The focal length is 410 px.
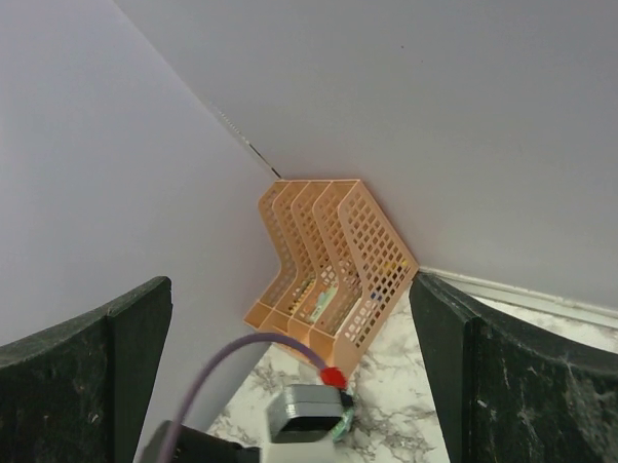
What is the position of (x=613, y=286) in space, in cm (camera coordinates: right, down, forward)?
(45.1, 8.2, 59.1)

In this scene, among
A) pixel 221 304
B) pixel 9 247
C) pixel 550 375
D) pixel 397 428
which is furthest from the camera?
pixel 221 304

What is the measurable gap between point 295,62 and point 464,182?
0.331 meters

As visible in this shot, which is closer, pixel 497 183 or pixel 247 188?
pixel 497 183

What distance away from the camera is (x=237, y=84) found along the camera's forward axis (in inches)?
32.31

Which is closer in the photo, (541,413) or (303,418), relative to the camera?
(541,413)

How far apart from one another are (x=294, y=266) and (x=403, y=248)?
0.301m

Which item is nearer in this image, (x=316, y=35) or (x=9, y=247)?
(x=316, y=35)

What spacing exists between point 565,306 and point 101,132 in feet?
3.038

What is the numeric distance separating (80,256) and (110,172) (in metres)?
0.180

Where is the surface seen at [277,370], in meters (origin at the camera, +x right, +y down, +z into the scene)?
(-0.075, 0.331, 0.966)

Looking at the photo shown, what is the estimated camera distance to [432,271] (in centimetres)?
89.5

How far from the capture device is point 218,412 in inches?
40.05

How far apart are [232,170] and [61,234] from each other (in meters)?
0.394

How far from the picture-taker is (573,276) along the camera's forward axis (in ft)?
2.062

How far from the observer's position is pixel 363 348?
0.844 meters

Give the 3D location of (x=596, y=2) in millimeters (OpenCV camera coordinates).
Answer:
(248, -197, 343)

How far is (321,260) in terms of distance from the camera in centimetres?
95.1

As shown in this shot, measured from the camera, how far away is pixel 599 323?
2.027ft

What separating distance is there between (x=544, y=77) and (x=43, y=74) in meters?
0.838

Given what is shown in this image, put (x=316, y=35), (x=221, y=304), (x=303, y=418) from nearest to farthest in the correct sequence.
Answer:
1. (x=303, y=418)
2. (x=316, y=35)
3. (x=221, y=304)

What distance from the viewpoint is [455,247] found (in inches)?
30.82

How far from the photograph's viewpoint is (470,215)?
26.54 inches
